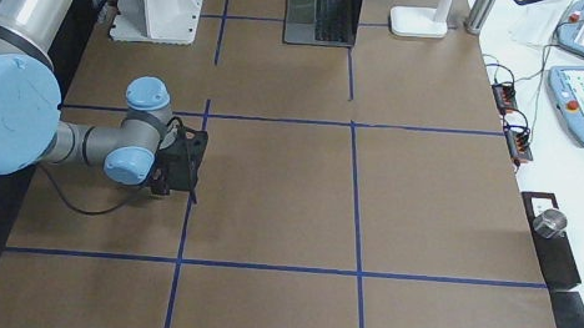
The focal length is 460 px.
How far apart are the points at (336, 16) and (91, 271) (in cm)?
101.8
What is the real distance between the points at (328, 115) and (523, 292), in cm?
60.7
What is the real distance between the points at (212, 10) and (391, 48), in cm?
58.0
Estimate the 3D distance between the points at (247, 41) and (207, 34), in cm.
13.0
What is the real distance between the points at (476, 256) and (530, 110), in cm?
59.5
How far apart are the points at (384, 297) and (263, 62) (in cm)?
72.4
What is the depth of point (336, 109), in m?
1.27
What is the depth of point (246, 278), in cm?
100.0
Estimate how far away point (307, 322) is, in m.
0.95
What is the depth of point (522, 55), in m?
1.52
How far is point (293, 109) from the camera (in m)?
1.27
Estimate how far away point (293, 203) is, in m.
1.10
